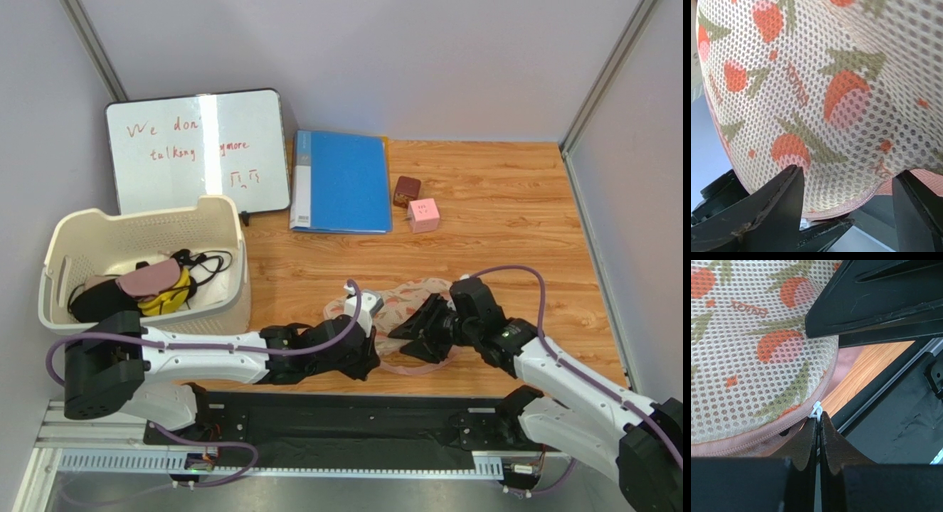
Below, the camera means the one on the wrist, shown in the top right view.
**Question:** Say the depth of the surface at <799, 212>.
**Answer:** 13.8 centimetres.

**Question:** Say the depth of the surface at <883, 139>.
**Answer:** 13.0 centimetres.

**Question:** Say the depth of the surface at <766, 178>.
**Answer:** 18.4 centimetres.

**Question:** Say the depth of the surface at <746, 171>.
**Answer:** 19.7 centimetres.

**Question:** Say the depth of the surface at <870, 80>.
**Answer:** 12.7 centimetres.

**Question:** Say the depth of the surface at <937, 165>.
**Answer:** 12.1 centimetres.

